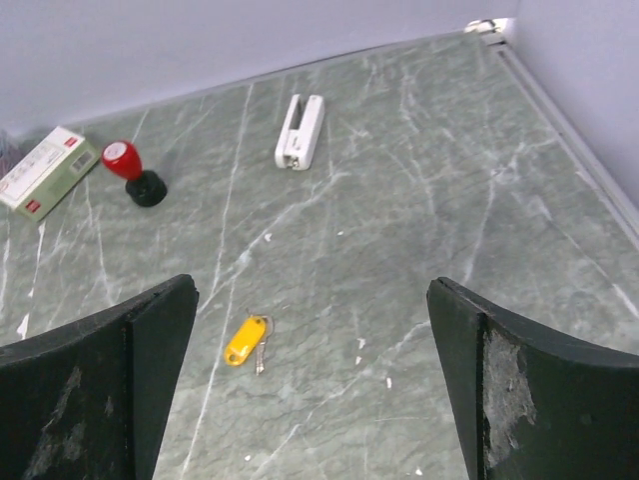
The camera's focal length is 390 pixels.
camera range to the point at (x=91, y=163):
49 centimetres.
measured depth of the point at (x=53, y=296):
41 centimetres.
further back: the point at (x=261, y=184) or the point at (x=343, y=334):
The point at (x=261, y=184).
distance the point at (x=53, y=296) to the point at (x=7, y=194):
14 centimetres.
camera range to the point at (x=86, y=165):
48 centimetres.
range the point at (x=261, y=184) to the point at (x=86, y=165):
23 centimetres.
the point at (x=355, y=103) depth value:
50 centimetres.
